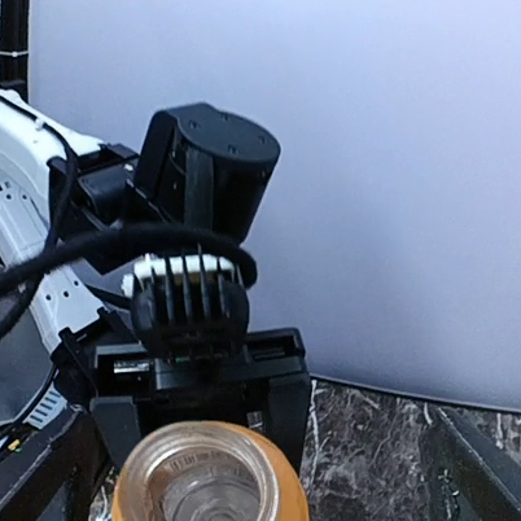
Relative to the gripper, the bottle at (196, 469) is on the left.
